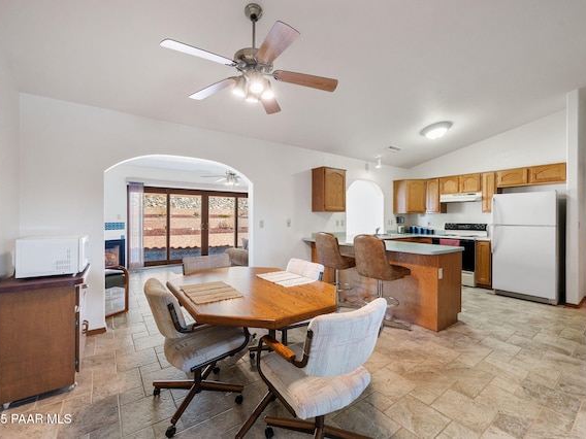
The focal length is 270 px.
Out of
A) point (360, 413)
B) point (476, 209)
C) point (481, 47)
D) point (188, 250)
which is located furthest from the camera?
point (188, 250)

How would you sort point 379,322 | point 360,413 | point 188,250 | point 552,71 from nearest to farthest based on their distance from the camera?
point 379,322
point 360,413
point 552,71
point 188,250

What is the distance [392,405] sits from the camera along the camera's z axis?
1.79m

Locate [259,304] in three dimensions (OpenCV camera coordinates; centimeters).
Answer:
(-20, 51, 163)

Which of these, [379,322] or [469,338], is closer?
[379,322]

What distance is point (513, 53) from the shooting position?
2.72 metres

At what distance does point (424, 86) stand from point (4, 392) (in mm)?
4546

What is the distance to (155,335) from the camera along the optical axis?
2.93 metres

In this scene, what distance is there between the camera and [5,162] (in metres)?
2.27

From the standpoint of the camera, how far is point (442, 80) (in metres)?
3.05

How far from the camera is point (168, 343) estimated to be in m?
1.76

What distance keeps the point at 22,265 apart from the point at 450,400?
3.08 metres

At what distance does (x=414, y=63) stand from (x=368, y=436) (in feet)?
10.3

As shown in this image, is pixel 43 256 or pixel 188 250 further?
pixel 188 250

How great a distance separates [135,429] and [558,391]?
284cm

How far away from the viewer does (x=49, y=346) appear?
1.95 metres

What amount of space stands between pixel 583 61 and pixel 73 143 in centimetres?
566

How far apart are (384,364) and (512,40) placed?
3.23 m

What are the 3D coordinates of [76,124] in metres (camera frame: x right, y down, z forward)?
(-2.21, -0.98, 2.84)

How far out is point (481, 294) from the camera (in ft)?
14.2

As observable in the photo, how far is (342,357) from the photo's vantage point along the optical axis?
1195 millimetres

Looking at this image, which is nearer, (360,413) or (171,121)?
(360,413)

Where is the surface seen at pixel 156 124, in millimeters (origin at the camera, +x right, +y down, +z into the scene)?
(-1613, -1131, 3257)
